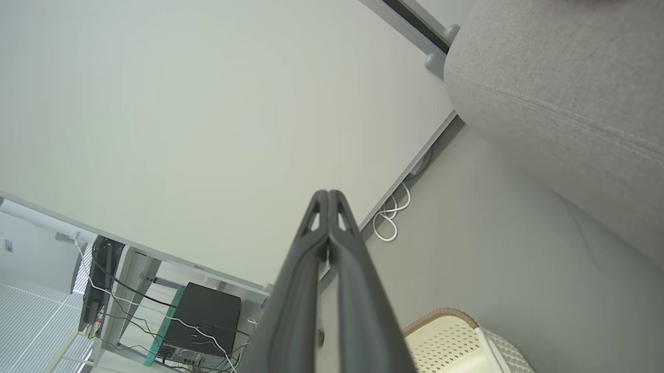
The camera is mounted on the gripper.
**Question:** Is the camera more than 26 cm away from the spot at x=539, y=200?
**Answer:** Yes.

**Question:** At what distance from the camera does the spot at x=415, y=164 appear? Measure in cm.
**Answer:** 80.7 cm.

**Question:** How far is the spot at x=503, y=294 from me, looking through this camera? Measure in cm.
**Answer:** 48.1 cm.

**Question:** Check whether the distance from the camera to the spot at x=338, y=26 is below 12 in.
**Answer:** No.

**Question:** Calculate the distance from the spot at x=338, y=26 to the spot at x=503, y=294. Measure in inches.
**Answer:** 27.0 in.

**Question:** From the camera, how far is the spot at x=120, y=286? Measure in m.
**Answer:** 1.085 m.

